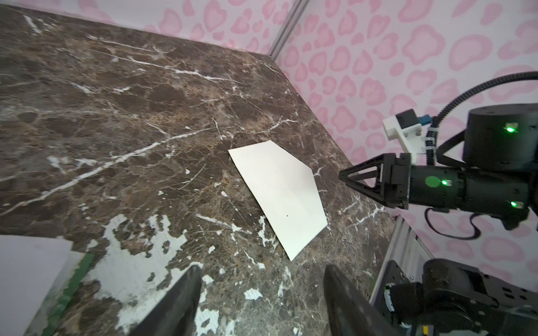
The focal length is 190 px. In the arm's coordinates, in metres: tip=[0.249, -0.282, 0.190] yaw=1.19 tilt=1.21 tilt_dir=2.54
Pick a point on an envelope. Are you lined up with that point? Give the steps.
Envelope: at (280, 191)
Where the gripper would land if lowered straight down: (180, 308)
Offset right in the image ≈ 0.146 m
Offset up in the image ≈ 0.186 m
Image right, in the arm's axes = (cos(yaw), sin(yaw)) = (cos(1.19), sin(1.19)) = (0.372, 0.928)
Image up, in the arm's axes = (-sin(yaw), cos(yaw)) = (-0.928, 0.372)
Move = offset right × image right + offset up × image up = 0.146 × (0.372, 0.928) + 0.186 × (-0.928, 0.372) = (-0.118, 0.205) m
New position = tip + move = (0.249, -0.282) + (-0.118, 0.205) = (0.131, -0.077) m
Length of the move = √((-0.118)² + 0.205²) = 0.237 m
Lined up (within 0.02 m)? 0.237 ≥ 0.02, so no
